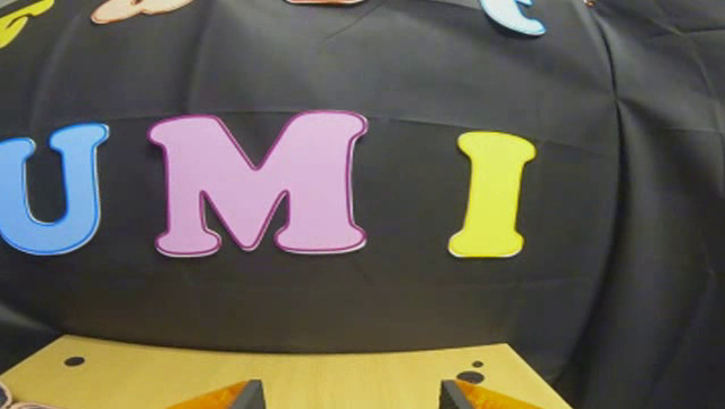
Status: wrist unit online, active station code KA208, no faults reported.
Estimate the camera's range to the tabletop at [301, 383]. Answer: 22 inches
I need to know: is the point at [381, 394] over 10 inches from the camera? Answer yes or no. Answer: yes
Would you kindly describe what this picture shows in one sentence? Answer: Colourful cut-out letters, including a blue U, a pink-purple M and a yellow I, are attached to a black cloth behind a light wooden surface.
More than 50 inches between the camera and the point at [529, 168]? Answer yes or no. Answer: no
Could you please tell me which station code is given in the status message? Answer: The code is KA208.
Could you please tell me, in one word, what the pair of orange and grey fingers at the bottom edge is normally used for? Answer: Gripping
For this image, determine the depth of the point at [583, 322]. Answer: 28 inches
